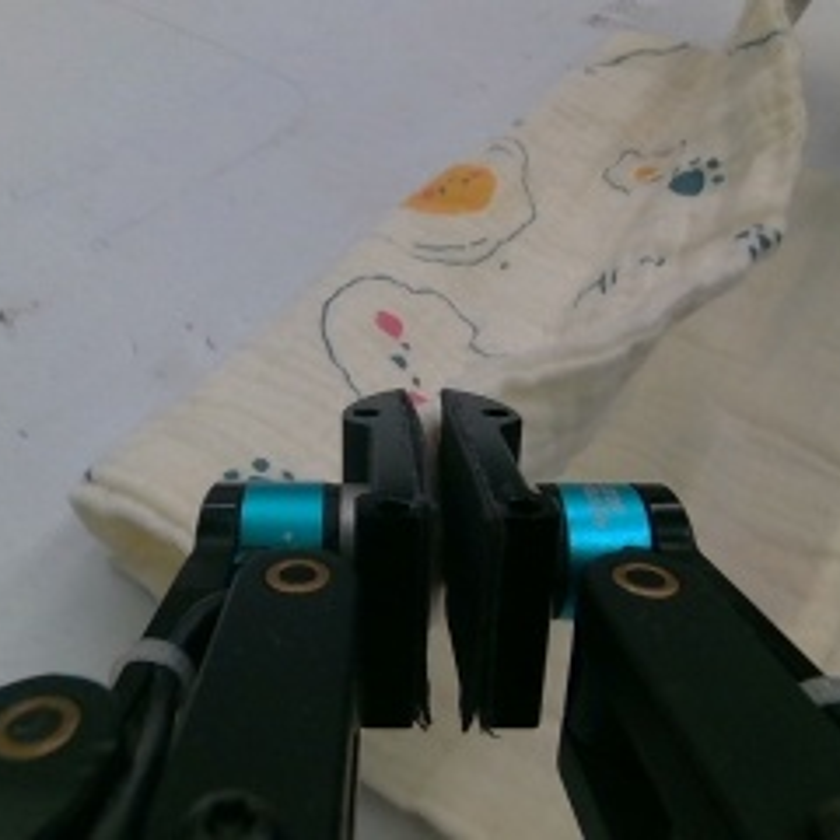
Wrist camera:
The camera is 6.1 inches above the table.
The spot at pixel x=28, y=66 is 0.0 inches above the table.
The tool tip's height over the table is 2.6 inches.
